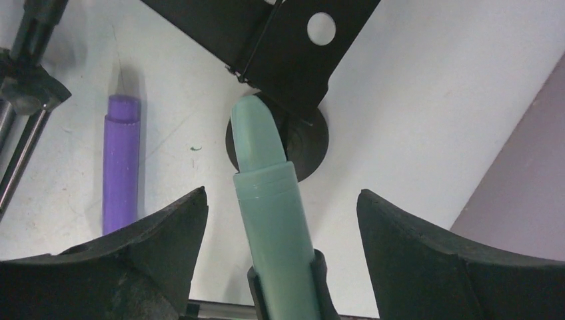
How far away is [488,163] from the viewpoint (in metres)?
0.362

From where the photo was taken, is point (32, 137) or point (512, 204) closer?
point (32, 137)

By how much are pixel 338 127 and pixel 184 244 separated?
24.3cm

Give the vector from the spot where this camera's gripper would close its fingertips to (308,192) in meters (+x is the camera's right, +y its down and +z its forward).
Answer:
(0.030, 0.023, 0.210)

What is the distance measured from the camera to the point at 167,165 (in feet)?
1.069

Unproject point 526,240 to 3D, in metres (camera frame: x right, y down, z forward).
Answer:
(0.297, 0.099, 0.350)

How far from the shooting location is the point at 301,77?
0.203m

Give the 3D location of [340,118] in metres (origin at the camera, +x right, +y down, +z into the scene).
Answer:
(0.061, -0.046, 0.318)

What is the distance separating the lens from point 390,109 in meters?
0.318

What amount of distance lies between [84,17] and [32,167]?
17.8 cm

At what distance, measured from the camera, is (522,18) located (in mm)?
285

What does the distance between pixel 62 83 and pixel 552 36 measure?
0.497 m

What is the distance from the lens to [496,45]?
0.968 feet

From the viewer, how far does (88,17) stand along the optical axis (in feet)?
0.832

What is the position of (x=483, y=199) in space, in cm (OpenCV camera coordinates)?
(27.3, 5.3, 39.1)

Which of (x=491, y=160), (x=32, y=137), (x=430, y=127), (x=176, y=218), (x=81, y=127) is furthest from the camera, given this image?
(x=491, y=160)

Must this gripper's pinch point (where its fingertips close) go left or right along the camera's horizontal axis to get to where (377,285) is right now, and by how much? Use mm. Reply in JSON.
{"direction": "right", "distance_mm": 40}

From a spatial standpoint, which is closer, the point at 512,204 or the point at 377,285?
the point at 377,285

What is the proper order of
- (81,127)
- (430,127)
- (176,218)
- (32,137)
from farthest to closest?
(430,127) > (81,127) > (32,137) > (176,218)

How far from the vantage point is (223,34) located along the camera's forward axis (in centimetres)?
18.1

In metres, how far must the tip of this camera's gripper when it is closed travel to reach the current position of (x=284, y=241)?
0.026

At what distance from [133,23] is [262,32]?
0.148 m

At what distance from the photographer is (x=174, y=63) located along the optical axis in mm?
278

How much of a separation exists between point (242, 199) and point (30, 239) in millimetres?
381

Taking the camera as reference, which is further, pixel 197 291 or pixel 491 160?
pixel 197 291

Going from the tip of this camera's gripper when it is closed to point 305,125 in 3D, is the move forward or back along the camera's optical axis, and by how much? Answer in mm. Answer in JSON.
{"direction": "forward", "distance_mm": 159}

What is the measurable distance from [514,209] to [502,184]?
35mm
